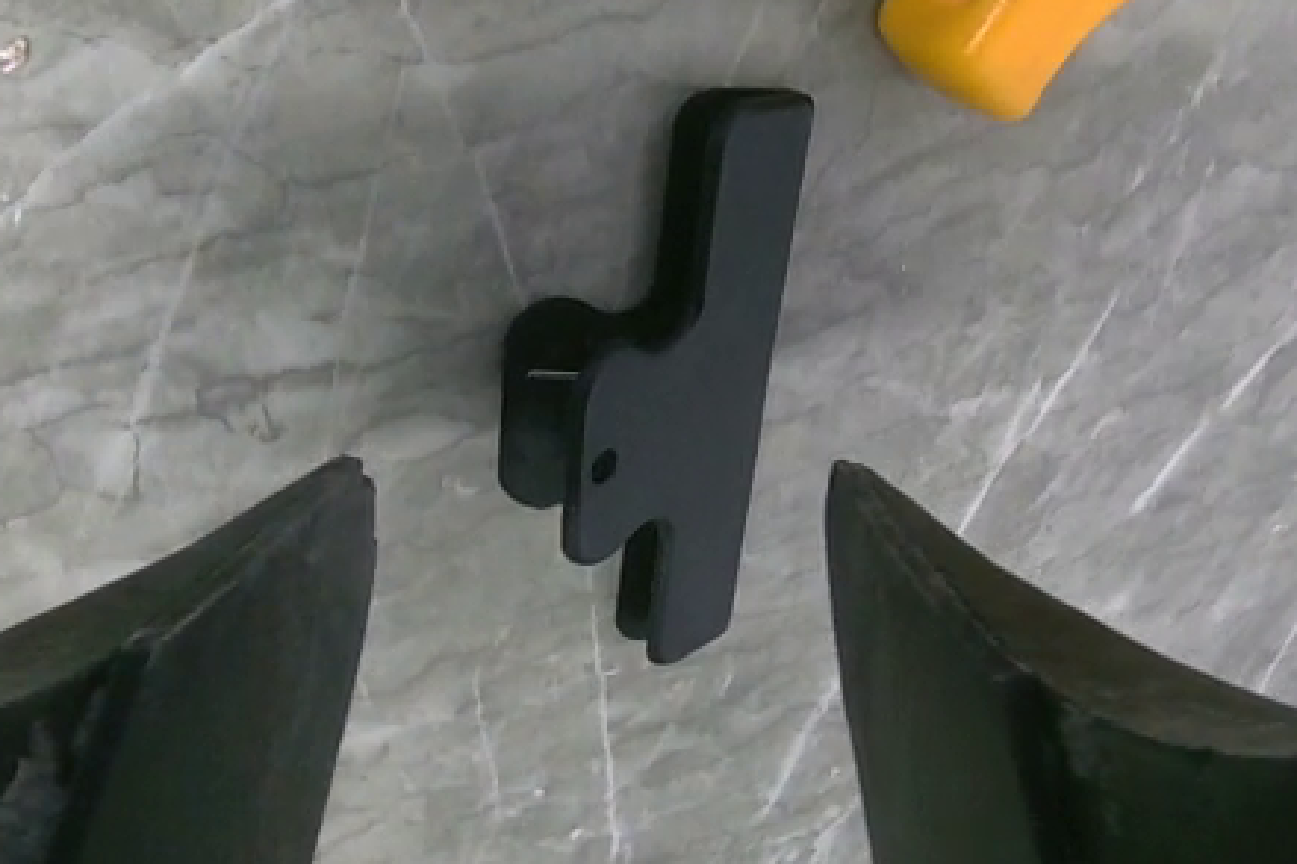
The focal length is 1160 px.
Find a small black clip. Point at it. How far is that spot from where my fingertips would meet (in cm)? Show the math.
Where the fingertips would meet: pixel (596, 482), depth ≈ 14.9 cm
Small black clip: pixel (676, 361), depth ≈ 17.3 cm
Ahead = object depth - fingertip depth = 17.3 - 14.9 = 2.4 cm
Right of the fingertips ≈ 1.1 cm
Down from the fingertips ≈ -1.5 cm
Straight-line distance = √(ahead² + right² + down²) = √(2.4² + 1.1² + (-1.5)²) = 3.0 cm
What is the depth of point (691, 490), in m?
0.19
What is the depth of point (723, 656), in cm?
22.5
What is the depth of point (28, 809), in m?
0.07
